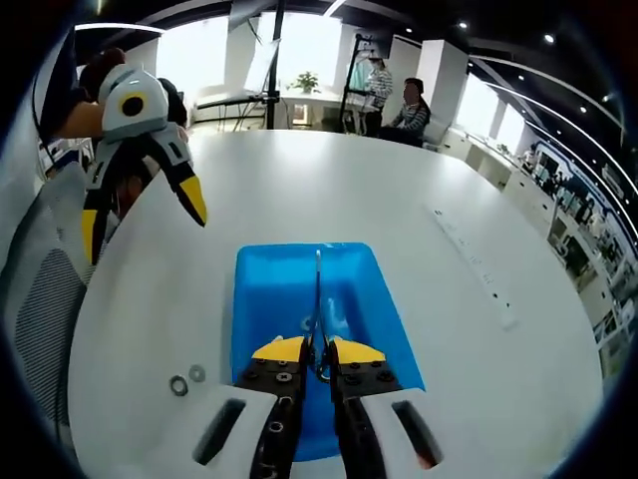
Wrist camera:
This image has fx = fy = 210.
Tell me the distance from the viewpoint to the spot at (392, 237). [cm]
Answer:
30.0 centimetres.
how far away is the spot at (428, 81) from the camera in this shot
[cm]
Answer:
259.0 centimetres.
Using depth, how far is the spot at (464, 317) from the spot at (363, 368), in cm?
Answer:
21.2 centimetres.
